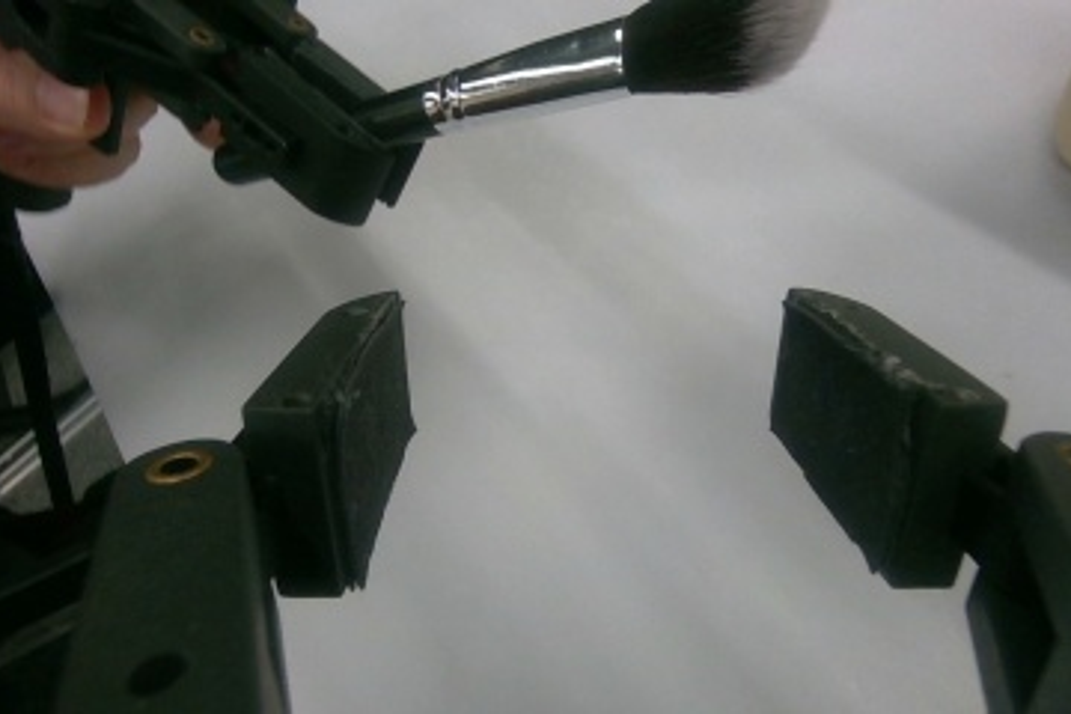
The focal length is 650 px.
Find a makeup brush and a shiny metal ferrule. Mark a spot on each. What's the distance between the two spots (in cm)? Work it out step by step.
Makeup brush: pixel (688, 46), depth ≈ 11.4 cm
Shiny metal ferrule: pixel (554, 75), depth ≈ 12.7 cm
Difference across the image ≈ 2.3 cm
Depth difference = 12.7 - 11.4 = 1.3 cm
Distance = √(difference across the image² + depth difference²) = √(2.3² + 1.3²) = 2.6 cm
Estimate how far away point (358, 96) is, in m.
0.157
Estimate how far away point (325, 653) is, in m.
0.200
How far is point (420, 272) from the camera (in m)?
0.259
